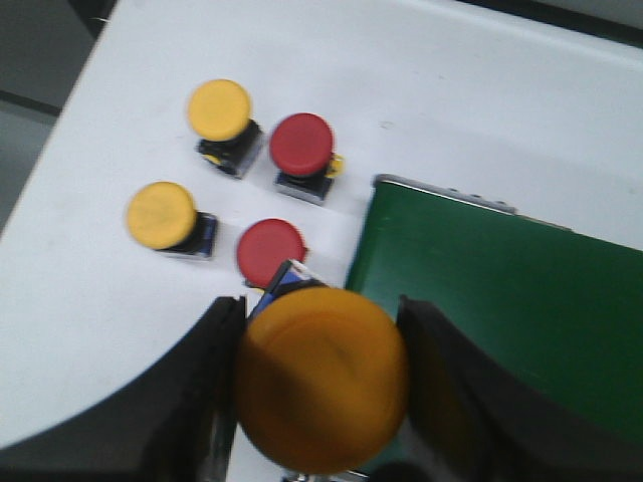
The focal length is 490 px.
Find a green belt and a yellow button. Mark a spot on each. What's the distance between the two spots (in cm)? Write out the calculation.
Green belt: at (502, 302), depth: about 26.6 cm
Yellow button: at (322, 377), depth: about 10.0 cm
Gap in the image plane: about 9.8 cm
Depth gap = 26.6 - 10.0 = 16.6 cm
Distance = sqrt(gap in the image plane^2 + depth gap^2) = sqrt(9.8^2 + 16.6^2) = 19.3 cm
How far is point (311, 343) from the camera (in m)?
0.101
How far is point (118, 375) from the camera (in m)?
0.323
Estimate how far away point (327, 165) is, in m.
0.316
